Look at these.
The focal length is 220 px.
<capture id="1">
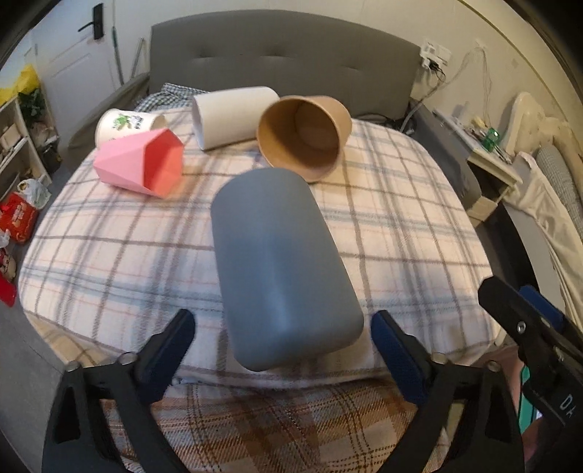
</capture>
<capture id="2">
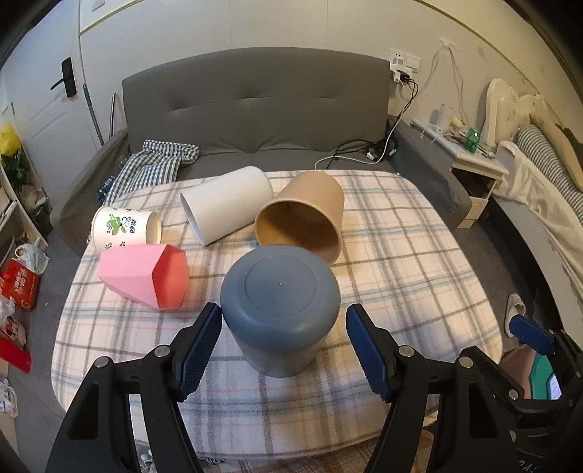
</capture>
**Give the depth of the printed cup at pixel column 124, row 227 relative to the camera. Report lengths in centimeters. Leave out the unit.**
21.2

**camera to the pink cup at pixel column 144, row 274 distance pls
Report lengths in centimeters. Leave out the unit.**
16.6

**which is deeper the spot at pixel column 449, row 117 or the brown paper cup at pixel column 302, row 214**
spot at pixel column 449, row 117

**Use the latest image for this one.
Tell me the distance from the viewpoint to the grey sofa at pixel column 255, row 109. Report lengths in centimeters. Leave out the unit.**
74.0

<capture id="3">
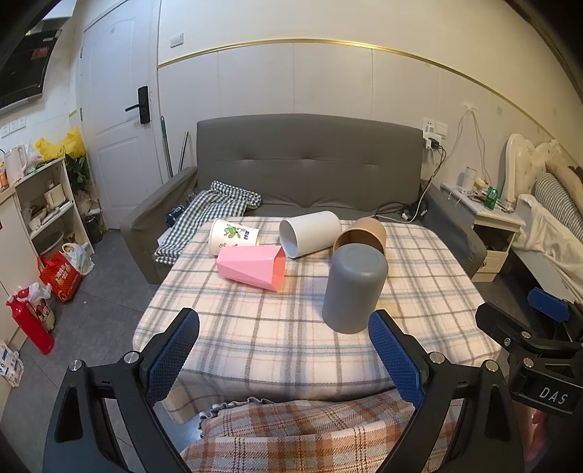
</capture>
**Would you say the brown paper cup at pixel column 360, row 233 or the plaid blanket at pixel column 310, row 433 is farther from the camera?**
brown paper cup

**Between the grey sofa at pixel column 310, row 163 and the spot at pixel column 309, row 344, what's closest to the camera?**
spot at pixel column 309, row 344

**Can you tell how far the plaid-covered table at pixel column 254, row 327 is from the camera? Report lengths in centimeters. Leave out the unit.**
27.9

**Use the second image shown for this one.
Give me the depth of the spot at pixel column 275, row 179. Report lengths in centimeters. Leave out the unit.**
35.8

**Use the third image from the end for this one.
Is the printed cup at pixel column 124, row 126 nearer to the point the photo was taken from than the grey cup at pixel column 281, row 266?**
nope

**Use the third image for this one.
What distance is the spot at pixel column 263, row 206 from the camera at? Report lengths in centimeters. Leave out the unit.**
105.8

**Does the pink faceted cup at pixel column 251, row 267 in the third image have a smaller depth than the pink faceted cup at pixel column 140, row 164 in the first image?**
nope

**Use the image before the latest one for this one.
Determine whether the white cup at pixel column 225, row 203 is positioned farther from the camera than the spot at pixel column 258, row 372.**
yep

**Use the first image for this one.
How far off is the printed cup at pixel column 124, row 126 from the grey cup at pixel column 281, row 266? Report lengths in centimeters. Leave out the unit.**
25.6

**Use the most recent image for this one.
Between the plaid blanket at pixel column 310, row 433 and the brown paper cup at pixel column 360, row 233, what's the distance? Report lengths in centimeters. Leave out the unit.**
29.0

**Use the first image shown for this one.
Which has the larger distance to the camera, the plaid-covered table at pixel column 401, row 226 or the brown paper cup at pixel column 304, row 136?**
brown paper cup

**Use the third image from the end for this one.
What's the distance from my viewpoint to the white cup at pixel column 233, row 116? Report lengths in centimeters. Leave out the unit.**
21.2

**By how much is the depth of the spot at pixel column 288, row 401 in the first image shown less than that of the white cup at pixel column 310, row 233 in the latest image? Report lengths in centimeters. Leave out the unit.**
25.5

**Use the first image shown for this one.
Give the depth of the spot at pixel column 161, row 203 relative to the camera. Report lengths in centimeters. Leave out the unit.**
19.1

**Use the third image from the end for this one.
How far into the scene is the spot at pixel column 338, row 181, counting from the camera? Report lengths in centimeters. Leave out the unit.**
23.4

